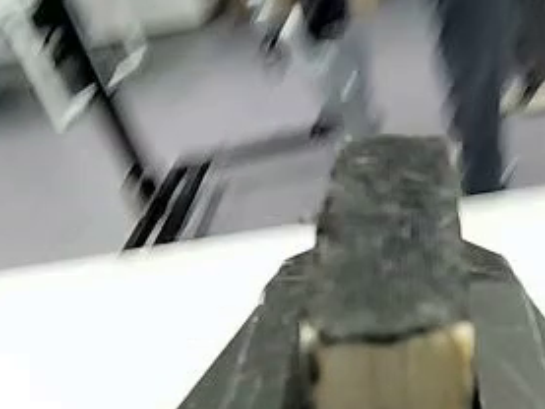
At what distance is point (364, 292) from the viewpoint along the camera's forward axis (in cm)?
5.9

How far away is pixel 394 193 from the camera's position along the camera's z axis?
2.90 inches

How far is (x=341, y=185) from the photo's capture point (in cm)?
7.8

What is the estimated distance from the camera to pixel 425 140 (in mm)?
85

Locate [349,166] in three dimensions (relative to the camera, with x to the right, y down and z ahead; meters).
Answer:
(0.010, -0.005, 0.082)

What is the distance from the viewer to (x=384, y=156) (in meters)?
0.08

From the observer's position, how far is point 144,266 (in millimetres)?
526

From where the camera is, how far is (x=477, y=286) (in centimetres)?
7.4

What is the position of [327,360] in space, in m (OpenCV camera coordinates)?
(0.005, 0.015, 0.056)

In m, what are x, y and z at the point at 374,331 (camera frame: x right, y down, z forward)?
(0.009, 0.012, 0.055)

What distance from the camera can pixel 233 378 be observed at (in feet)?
0.23

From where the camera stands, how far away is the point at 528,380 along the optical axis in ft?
0.20

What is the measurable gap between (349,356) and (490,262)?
0.04 m
